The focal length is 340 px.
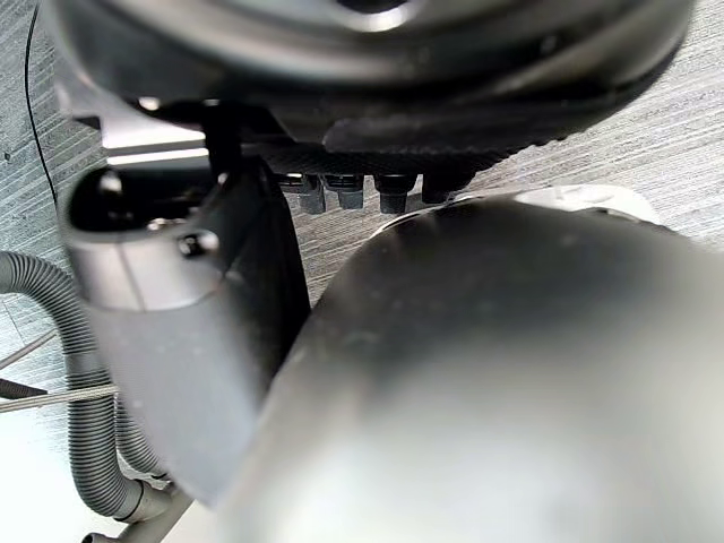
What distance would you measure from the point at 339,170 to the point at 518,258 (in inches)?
1.87

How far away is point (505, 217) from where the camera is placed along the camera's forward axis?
79 millimetres

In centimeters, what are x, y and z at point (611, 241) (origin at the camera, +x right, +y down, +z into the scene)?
(4.7, -0.7, 6.6)

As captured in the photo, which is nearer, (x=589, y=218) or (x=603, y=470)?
(x=603, y=470)

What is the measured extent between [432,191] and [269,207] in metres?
0.071

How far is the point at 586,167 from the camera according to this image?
0.600 m

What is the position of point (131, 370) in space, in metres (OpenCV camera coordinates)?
(-0.037, 0.015, 0.053)

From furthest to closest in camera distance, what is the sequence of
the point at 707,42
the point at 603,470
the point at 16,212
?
1. the point at 16,212
2. the point at 707,42
3. the point at 603,470

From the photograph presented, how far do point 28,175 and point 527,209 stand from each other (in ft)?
3.963

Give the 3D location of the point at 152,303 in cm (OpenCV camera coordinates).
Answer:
(-3.1, 0.4, 4.8)

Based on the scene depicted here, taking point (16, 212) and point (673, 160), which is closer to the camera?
point (673, 160)

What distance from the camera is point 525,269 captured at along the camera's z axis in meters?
0.065

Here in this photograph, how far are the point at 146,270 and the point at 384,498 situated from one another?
4.5cm

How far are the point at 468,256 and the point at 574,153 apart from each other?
2.170ft

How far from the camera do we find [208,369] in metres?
0.054

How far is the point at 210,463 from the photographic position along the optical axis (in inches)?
2.38

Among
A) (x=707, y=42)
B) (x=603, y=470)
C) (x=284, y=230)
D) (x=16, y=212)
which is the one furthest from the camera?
(x=16, y=212)

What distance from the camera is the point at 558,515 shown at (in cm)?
4.0

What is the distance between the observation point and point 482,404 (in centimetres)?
5.0

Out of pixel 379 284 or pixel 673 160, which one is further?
pixel 673 160

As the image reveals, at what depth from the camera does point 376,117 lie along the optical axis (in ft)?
0.165

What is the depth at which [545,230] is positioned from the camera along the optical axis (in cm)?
7.2

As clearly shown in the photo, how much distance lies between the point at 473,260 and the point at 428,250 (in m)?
0.011
